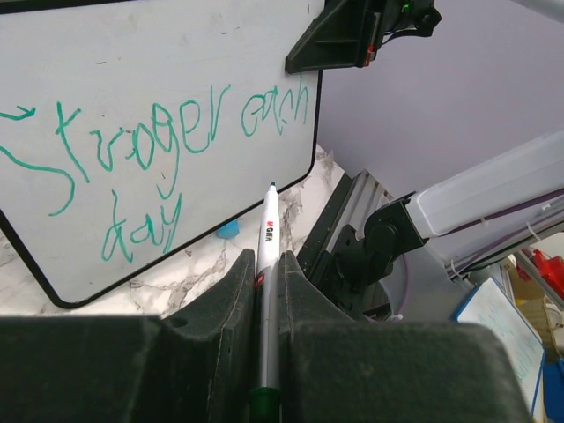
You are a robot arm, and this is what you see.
the surface at <280, 166> vs the surface at <492, 136>, which is further away
Reply in plain English. Answer: The surface at <492, 136>, I'd say.
How far does the camera sit from the surface at <163, 233>? [centimeters] Reply in plain English. Answer: 30.4 cm, roughly.
Measured from the camera, is the surface at <249, 360> farther than the surface at <418, 33>? True or false? Answer: false
Is it the surface at <92, 181> or the surface at <429, 229> that's closer to the camera? Reply in plain English. Answer: The surface at <92, 181> is nearer the lens.
